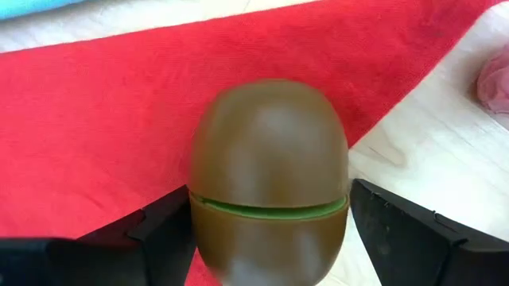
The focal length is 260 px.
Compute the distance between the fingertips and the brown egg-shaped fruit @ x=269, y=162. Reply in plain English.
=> About 4 cm from the brown egg-shaped fruit @ x=269, y=162.
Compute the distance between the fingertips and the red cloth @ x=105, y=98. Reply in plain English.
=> About 8 cm from the red cloth.
